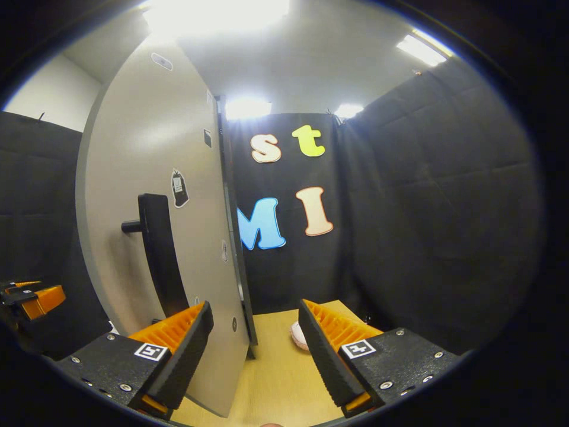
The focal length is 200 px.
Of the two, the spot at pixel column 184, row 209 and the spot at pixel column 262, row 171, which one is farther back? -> the spot at pixel column 262, row 171
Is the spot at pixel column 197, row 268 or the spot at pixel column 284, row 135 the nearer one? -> the spot at pixel column 197, row 268
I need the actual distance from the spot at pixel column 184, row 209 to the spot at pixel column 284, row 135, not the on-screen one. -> 106.1 cm
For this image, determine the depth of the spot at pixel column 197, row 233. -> 24.8 cm
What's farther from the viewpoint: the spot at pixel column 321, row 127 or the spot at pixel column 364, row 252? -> the spot at pixel column 321, row 127
